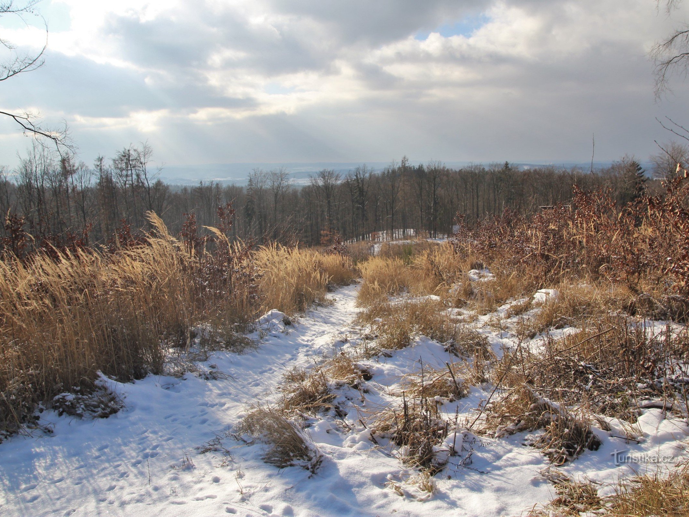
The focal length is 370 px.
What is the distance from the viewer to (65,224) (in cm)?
1873

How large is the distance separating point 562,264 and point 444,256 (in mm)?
3360

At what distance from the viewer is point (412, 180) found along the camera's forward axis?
172 feet

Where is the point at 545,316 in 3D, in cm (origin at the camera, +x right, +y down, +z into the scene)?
(245, 71, 443)

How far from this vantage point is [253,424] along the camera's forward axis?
2.74 meters

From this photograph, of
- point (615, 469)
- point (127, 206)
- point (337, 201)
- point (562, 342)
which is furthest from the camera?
point (337, 201)

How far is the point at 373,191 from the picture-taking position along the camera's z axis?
5464 centimetres

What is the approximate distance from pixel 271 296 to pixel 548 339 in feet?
14.8

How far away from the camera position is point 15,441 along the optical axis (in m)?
2.52

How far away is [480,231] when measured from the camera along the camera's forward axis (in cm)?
950

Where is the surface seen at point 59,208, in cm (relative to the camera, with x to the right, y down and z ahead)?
(-1836, -322, 2487)

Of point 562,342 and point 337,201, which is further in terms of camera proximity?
point 337,201

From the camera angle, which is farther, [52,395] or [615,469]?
[52,395]

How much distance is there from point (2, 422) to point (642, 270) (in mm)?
6222

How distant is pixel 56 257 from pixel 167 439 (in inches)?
133

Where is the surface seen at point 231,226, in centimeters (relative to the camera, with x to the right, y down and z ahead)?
(-194, -56, 652)

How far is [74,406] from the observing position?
2.85m

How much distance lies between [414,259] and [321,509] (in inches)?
354

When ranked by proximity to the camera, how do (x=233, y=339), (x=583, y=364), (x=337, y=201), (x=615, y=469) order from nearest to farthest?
1. (x=615, y=469)
2. (x=583, y=364)
3. (x=233, y=339)
4. (x=337, y=201)

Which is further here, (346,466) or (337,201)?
(337,201)

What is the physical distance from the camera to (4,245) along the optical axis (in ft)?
15.5

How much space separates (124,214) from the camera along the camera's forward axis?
134 ft

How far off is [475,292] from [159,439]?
5399mm
